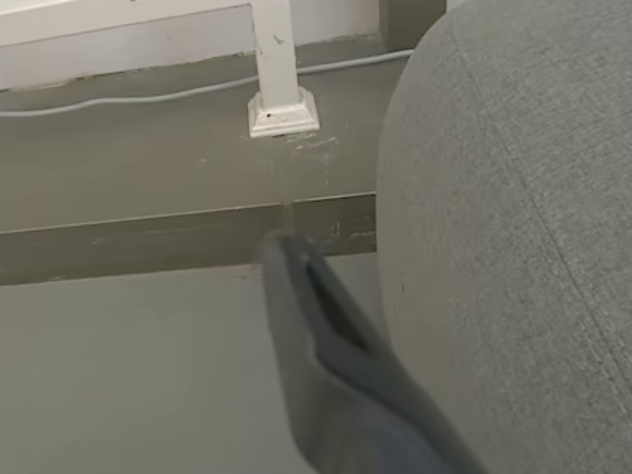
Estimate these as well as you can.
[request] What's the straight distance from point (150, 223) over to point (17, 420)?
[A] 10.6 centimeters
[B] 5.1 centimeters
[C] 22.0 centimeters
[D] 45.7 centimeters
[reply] [C] 22.0 centimeters
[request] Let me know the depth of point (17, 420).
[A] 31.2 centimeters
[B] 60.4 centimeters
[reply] [B] 60.4 centimeters
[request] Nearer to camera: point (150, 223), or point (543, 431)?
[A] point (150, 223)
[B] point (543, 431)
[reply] [B] point (543, 431)
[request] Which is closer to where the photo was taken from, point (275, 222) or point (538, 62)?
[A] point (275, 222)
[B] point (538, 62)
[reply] [B] point (538, 62)
